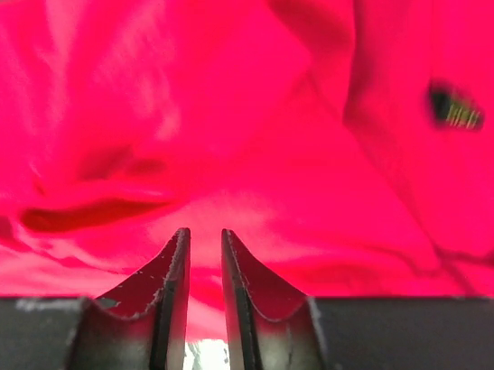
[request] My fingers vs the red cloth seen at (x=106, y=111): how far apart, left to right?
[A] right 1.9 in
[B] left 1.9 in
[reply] B
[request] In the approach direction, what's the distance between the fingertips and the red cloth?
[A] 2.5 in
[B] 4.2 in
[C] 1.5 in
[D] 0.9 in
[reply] A
